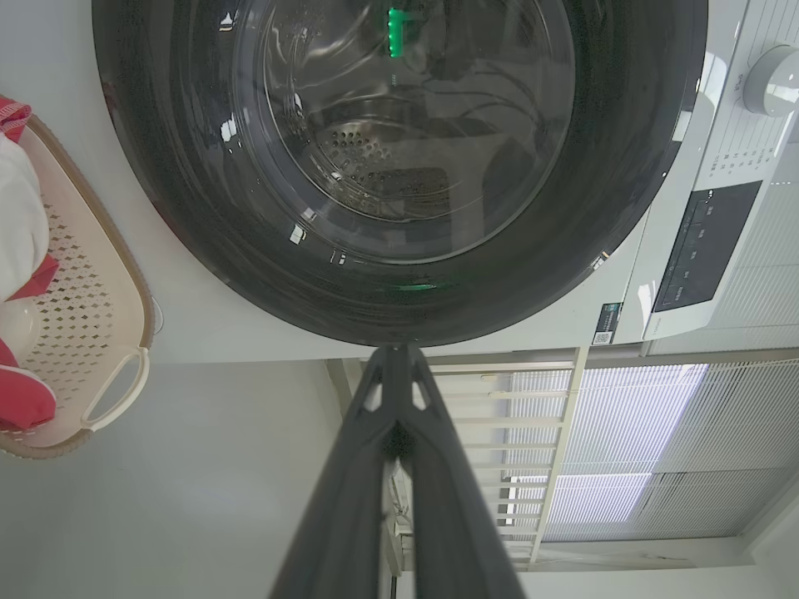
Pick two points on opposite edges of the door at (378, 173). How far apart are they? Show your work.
True size ≈ 47.6 cm
Edge pixels: (136, 173), (667, 173)
Size in the image = 667 − 136 = 531 px
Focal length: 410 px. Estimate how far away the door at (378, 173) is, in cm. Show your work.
Depth = focal length × true size ÷ size in the image = 410 × 47.6 ÷ 531 = 36.8 cm
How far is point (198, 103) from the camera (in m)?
0.348
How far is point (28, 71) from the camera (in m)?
0.352
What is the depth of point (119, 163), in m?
0.399
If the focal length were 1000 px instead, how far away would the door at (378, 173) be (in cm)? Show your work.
Depth = focal length × true size ÷ size in the image = 1000 × 47.6 ÷ 531 = 89.6 cm
